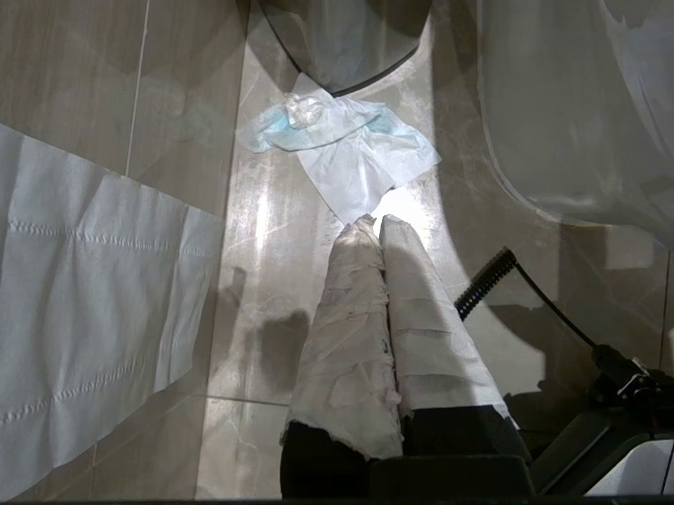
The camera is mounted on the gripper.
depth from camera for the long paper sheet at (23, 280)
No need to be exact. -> 13cm.
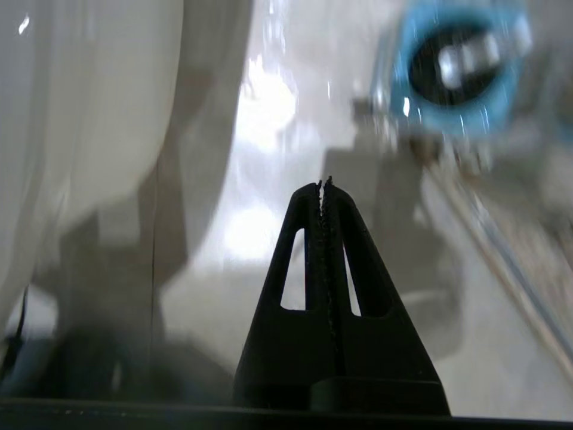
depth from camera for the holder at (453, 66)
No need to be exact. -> 32cm.
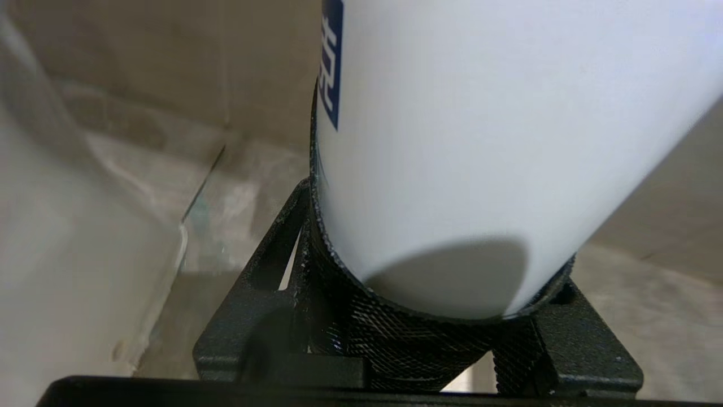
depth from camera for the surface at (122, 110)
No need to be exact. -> 49cm.
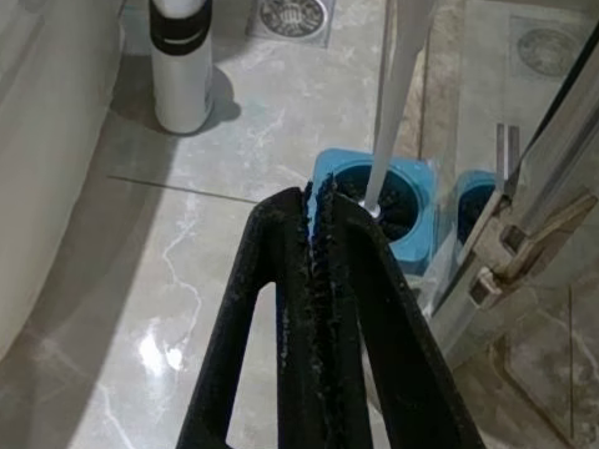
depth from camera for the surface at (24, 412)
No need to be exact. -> 71cm.
